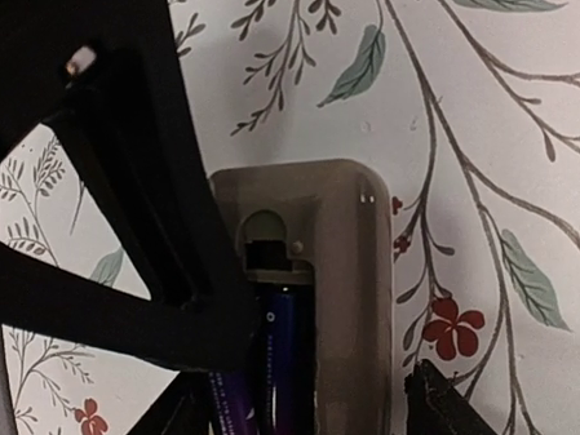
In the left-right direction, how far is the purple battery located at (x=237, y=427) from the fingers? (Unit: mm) 15 mm left
